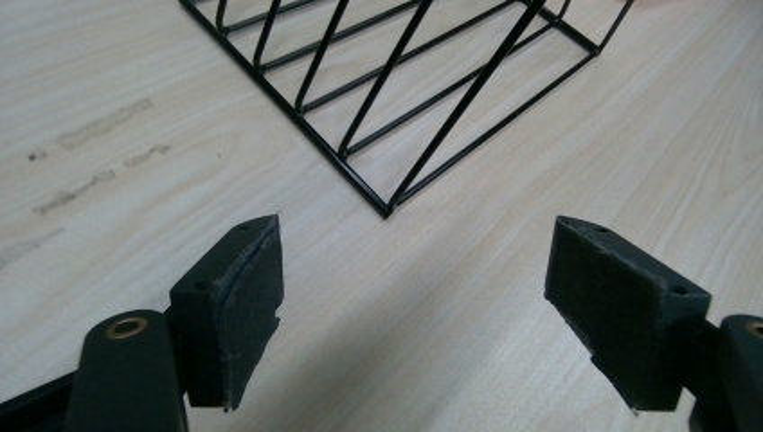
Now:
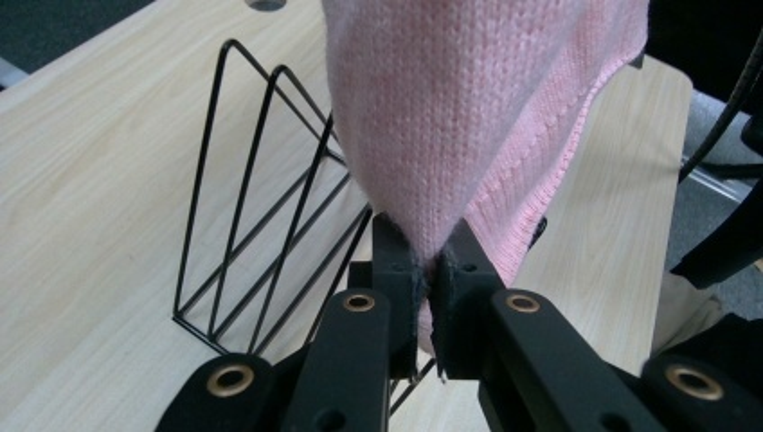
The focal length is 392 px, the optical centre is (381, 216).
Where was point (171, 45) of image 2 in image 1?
out of view
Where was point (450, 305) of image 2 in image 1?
on the gripper
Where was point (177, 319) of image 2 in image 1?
[184, 4]
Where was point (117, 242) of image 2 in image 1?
out of view
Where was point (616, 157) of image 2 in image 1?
out of view
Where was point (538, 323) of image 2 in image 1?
on the gripper
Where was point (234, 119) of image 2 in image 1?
out of view
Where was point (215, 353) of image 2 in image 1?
[219, 53]
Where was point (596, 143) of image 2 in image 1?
out of view
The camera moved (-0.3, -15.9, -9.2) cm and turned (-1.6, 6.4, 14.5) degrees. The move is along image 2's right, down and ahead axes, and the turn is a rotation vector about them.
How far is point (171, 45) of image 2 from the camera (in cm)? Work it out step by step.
Match in image 1: out of view, so can't triangulate
Depth by eye ≈ 41.1 cm
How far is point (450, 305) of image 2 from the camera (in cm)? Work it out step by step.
Match in image 1: it moves with the camera, so can't triangulate
Depth by eye ≈ 8.1 cm
